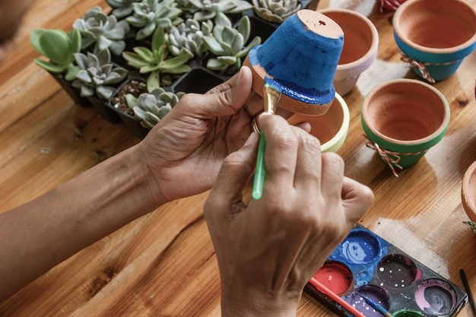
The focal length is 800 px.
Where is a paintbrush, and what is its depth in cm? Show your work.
Location: (270, 109)
Edges: (255, 198), (271, 80)
Apparent span = sqrt((271 - 255)^2 + (198 - 80)^2) = 119 px
Physical span ≈ 9.0 cm
Depth = focal length * physical span / apparent span = 800 * 9.0 / 119 = 60.5 cm
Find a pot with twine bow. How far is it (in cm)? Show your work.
Location: (404, 121)
Edges: (379, 155), (429, 85)
Apparent span = sqrt((429 - 379)^2 + (155 - 85)^2) = 86 px
Physical span ≈ 8.0 cm
Depth = focal length * physical span / apparent span = 800 * 8.0 / 86 = 74.4 cm
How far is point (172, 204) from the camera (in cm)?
74.5
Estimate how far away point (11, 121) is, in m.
0.827
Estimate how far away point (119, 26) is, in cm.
82.0
